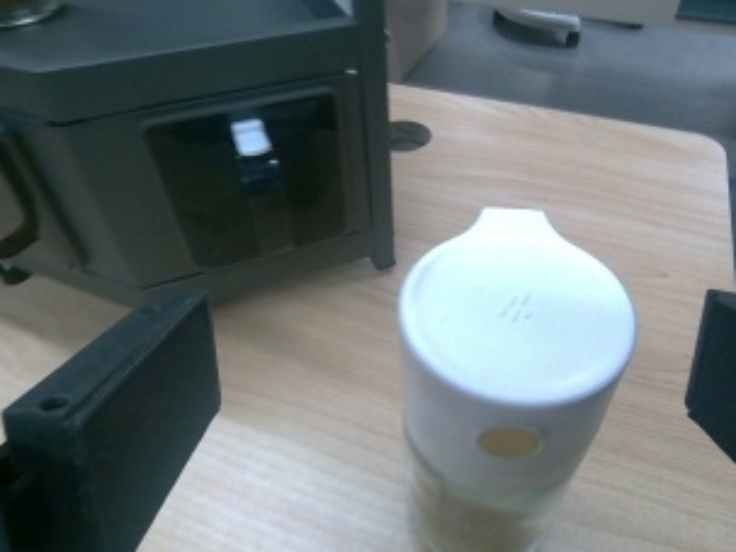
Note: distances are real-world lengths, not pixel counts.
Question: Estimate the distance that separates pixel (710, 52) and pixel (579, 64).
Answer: 55.4 cm.

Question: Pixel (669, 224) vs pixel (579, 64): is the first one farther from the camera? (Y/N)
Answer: N.

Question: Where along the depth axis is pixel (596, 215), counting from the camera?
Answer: 37.1 cm.

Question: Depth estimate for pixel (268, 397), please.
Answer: 26.5 cm.

